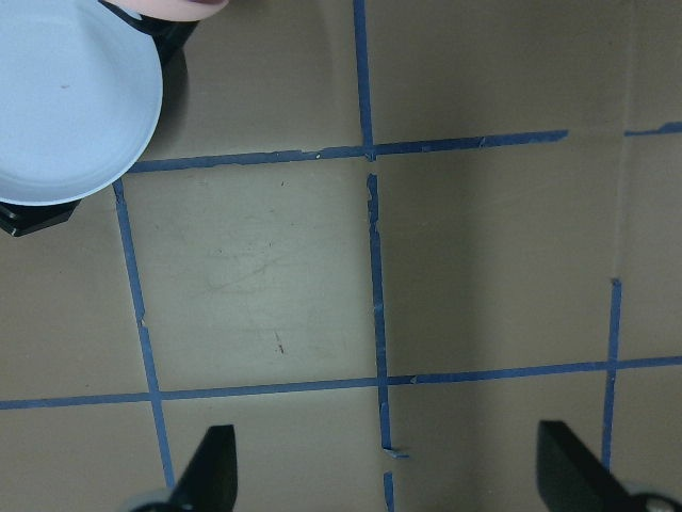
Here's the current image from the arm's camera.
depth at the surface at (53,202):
402 mm.
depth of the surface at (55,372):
511 mm.
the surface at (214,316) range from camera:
497 mm.
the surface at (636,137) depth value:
456 mm.
